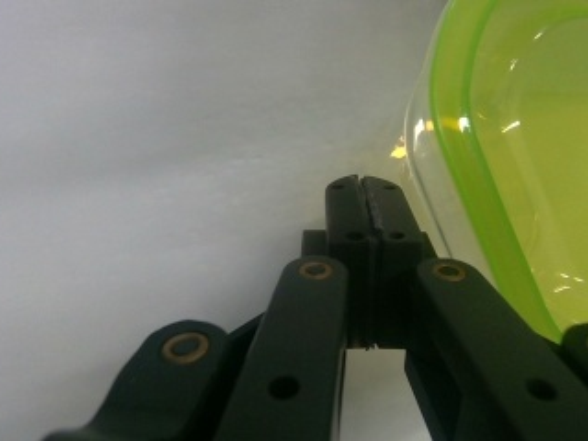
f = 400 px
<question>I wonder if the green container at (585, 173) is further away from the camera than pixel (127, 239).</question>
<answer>Yep.</answer>
